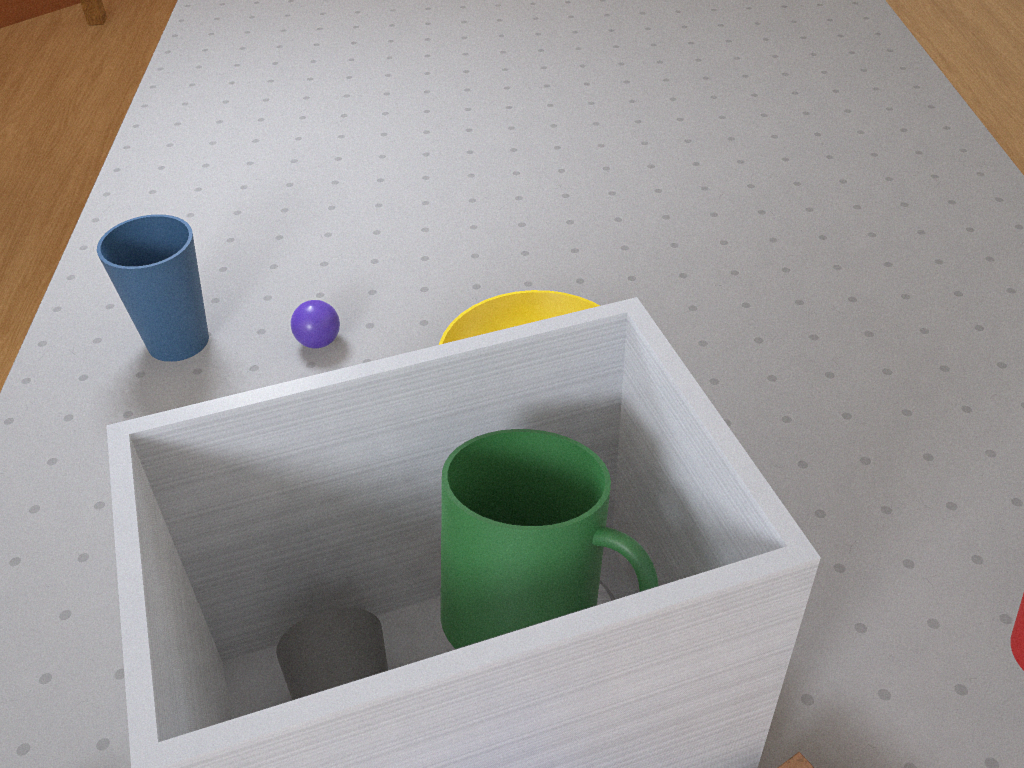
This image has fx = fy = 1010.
Query: For this image, is the mug near (524, 560) less than 200 millimeters away from the camera?
Options: No | Yes
Result: No
Query: How far does the camera sit from the cup near (160, 285)?
Options: 367 millimeters | 552 millimeters | 829 millimeters | 245 millimeters
Result: 829 millimeters
Query: In three-dimensional space, how far apart are the surface at (751, 738) and the surface at (859, 705)?
Options: 56 millimeters | 117 millimeters
Result: 117 millimeters
Query: Estimate how far the surface at (253, 767) lies from the ball near (315, 324) in the physical scene.
Options: 243 millimeters | 509 millimeters
Result: 509 millimeters
Query: i need the depth for the ball near (315, 324)
Options: 873 millimeters | 8440 millimeters | 3962 millimeters | 1860 millimeters
Result: 873 millimeters
Query: Figure out whether the surface at (383, 525) or the surface at (253, 767) is nearer the camera.
Options: the surface at (253, 767) | the surface at (383, 525)
Result: the surface at (253, 767)
